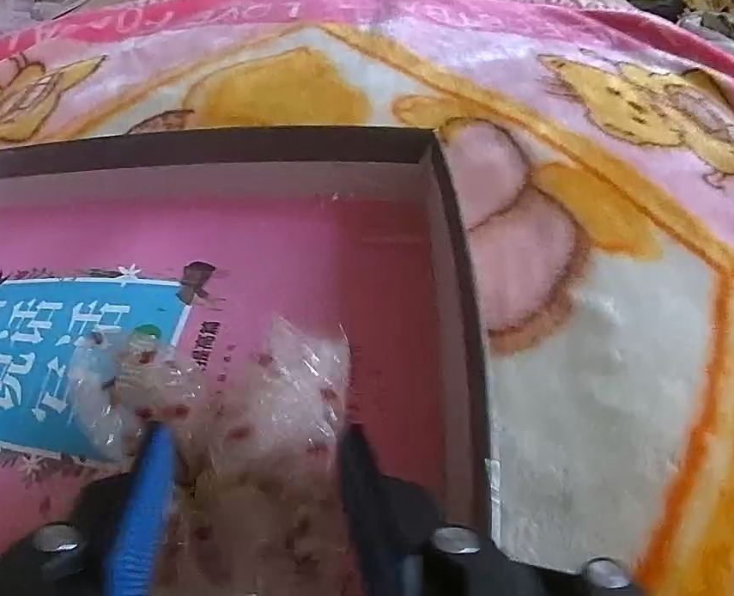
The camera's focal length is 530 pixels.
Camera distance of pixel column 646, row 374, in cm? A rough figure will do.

Roughly 18 cm from the viewpoint.

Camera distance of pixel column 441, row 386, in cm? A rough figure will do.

Roughly 18 cm from the viewpoint.

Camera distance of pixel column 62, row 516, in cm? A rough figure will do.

Roughly 13 cm from the viewpoint.

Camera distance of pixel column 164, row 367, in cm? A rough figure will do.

Roughly 15 cm from the viewpoint.

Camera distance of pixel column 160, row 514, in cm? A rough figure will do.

Roughly 9 cm from the viewpoint.

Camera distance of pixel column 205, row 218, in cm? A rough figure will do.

Roughly 24 cm from the viewpoint.

